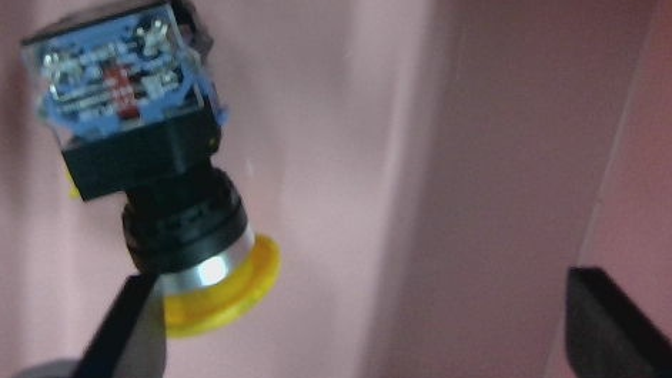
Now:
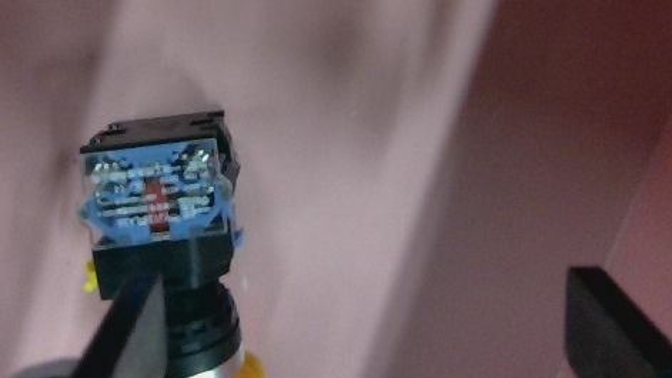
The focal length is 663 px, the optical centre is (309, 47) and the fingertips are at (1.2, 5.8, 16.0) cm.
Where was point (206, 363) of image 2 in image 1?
[209, 248]
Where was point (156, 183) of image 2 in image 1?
[113, 65]
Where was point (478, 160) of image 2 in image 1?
out of view
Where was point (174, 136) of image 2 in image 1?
[122, 10]
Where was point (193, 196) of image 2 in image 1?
[157, 73]
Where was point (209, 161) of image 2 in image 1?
[168, 33]
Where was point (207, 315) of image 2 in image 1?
[202, 200]
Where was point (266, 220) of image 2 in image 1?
[253, 94]
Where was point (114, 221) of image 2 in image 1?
[78, 116]
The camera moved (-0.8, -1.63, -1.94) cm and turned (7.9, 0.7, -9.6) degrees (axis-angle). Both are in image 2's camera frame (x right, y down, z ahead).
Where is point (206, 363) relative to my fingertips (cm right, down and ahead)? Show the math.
Match in image 1: (209, 248)
Lens distortion: small
Without the rotation = (209, 248) rotated by (-7.9, -0.7, 9.6) degrees = (154, 331)
Disparity in x = 154 − 206 = -52 px
Pixels from centre = 154 − 309 = -155 px
Depth = (focal length × move right − pixels from centre × move ahead) / disparity = (663 × (-0.8) − (-155) × (-1.94)) / (-52) = (-530.4 − 300.7) / (-52) = -831.1 / (-52) = 16.0 cm
Right of the camera = (x − centre x) × depth / focal length = (206 − 309) × 16.0 / 663 = -2.5 cm
Down from the camera = (y − centre y) × depth / focal length = (363 − 47) × 16.0 / 663 = 7.6 cm
From the fingertips = (right, down, depth) − fingertips = (-2.5, 7.6, 16.0) − (1.2, 5.8, 16.0) = (-3.7, 1.8, 0.0) cm
Between the fingers? maybe
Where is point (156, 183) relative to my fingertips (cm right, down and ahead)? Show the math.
Match in image 1: (113, 65)
Lens distortion: small
Without the rotation = (113, 65) rotated by (-7.9, -0.7, 9.6) degrees = (94, 123)
Disparity in x = 94 − 156 = -62 px
Pixels from centre = 94 − 309 = -215 px
Depth = (focal length × move right − pixels from centre × move ahead) / disparity = (663 × (-0.8) − (-215) × (-1.94)) / (-62) = (-530.4 − 417.1) / (-62) = -947.5 / (-62) = 15.3 cm
Right of the camera = (x − centre x) × depth / focal length = (156 − 309) × 15.3 / 663 = -3.5 cm
Down from the camera = (y − centre y) × depth / focal length = (183 − 47) × 15.3 / 663 = 3.1 cm
From the fingertips = (right, down, depth) − fingertips = (-3.5, 3.1, 15.3) − (1.2, 5.8, 16.0) = (-4.7, -2.7, -0.7) cm
Between the fingers? no
